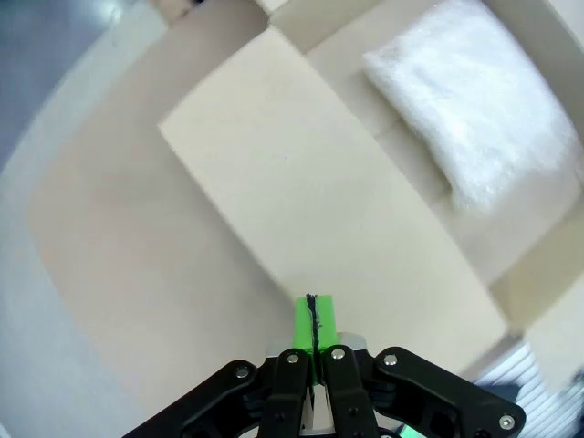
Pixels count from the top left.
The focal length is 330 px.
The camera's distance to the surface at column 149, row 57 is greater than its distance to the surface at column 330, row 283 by thirteen centimetres.
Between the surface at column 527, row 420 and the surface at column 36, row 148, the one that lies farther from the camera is the surface at column 36, row 148.
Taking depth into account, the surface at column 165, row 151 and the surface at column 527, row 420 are eighty-two centimetres apart.
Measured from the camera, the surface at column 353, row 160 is twenty-four centimetres away.
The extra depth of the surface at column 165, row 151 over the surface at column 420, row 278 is fourteen centimetres.
